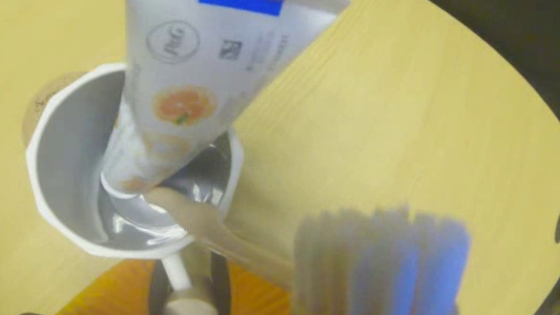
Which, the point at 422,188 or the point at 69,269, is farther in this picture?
the point at 422,188

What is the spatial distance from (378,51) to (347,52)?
46 millimetres

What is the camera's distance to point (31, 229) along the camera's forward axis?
0.21m

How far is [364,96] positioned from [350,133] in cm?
5.5

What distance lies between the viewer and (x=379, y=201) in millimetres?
306

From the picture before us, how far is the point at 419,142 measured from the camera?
1.121 ft

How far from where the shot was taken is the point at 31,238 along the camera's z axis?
205mm

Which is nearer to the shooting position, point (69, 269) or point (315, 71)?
point (69, 269)

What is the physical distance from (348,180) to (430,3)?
0.35 m

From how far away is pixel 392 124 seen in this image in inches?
13.29

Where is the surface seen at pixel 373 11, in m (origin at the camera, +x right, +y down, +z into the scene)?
(0.141, -0.209, 0.360)

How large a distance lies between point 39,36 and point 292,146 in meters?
0.33

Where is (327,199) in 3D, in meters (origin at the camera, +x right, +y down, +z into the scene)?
(0.047, 0.045, 0.292)

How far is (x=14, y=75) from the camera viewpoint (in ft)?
0.76

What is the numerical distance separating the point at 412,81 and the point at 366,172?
0.15m

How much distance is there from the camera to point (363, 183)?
30.7 cm

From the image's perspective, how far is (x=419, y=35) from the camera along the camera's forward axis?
1.224ft

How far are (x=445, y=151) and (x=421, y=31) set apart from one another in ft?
0.62

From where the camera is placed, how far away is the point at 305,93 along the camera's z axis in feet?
1.04

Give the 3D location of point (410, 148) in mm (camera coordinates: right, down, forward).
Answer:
(154, -7, 335)

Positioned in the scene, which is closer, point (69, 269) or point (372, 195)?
point (69, 269)
